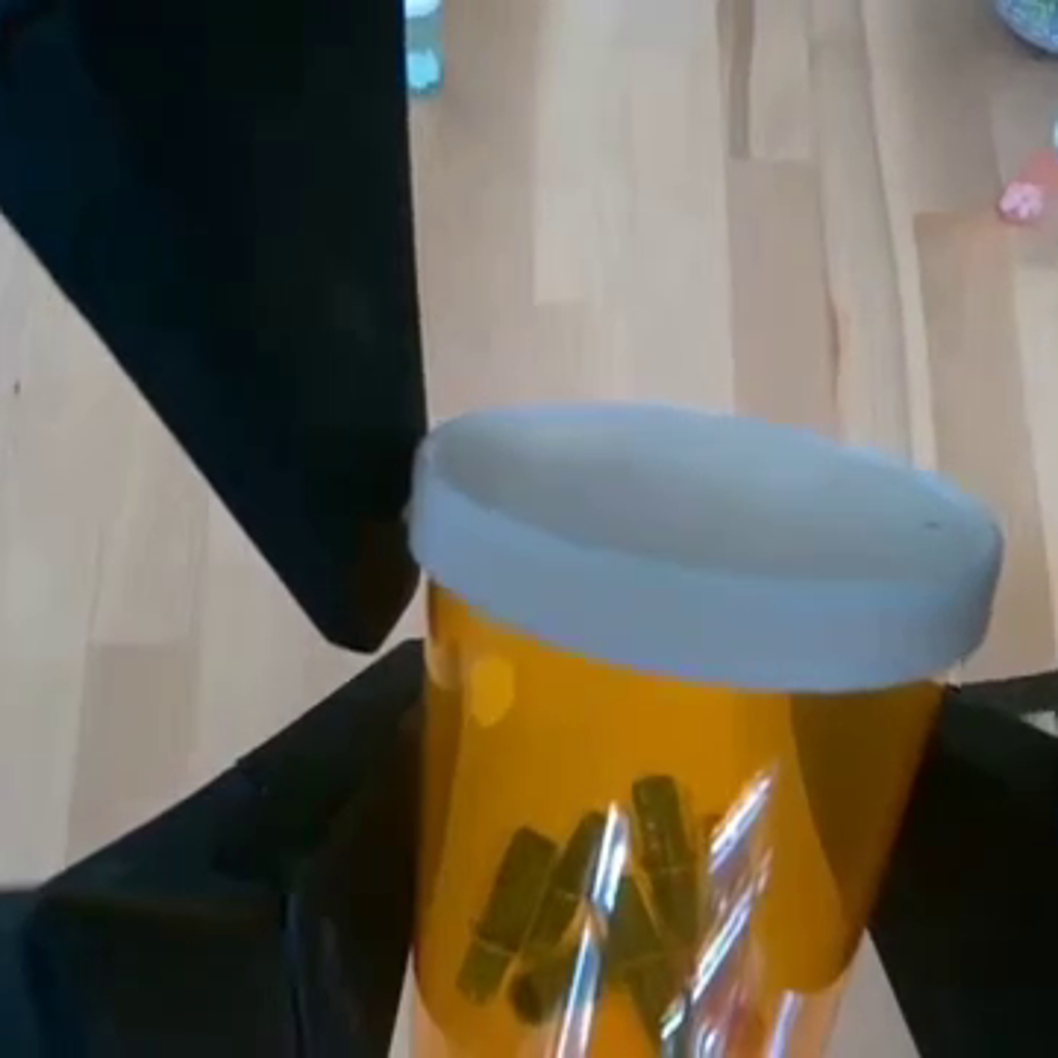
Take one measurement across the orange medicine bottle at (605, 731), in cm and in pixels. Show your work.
Actual span ≈ 3.9 cm
Edges: (427, 731), (927, 731)
Span in pixels = 927 − 427 = 500 px
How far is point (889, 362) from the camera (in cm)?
45.0
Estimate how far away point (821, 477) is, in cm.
8.5
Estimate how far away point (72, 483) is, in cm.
41.6
